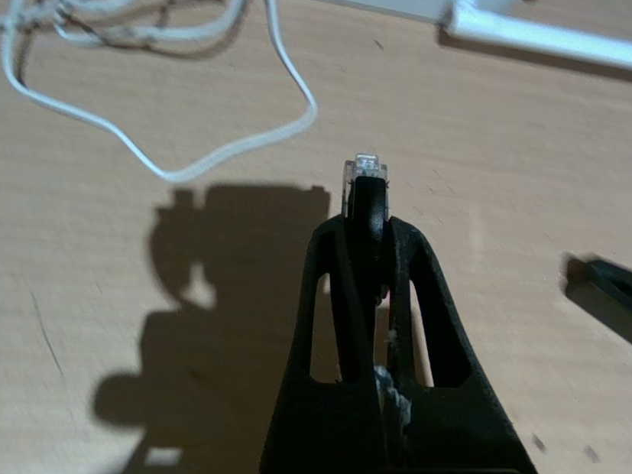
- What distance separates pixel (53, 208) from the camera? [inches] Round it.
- 9 in
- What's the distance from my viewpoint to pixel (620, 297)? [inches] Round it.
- 9 in
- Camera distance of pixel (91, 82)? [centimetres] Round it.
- 24 cm
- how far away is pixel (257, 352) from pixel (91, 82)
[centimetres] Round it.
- 15 cm
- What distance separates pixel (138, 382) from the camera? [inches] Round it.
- 8 in
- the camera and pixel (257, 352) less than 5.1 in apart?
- Nope
